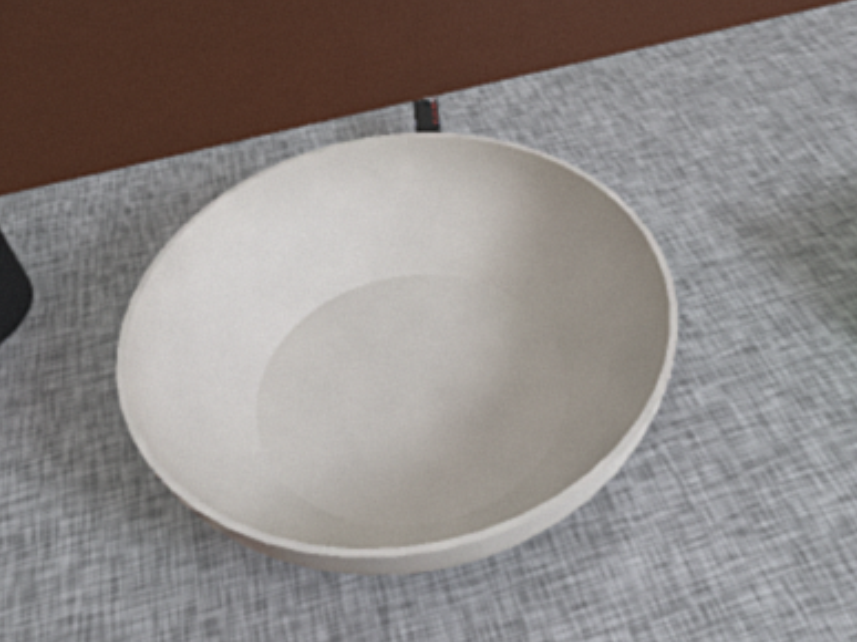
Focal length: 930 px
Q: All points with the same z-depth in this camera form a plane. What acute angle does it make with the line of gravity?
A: About 48°.
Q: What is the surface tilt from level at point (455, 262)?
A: About 34°.
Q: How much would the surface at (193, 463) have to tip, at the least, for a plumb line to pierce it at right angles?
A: About 52°.
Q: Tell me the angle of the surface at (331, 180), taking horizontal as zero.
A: About 72°.
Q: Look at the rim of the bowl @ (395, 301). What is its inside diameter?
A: About 21.9 cm.
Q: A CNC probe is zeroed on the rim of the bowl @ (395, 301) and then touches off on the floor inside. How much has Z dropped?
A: About 5.6 cm.
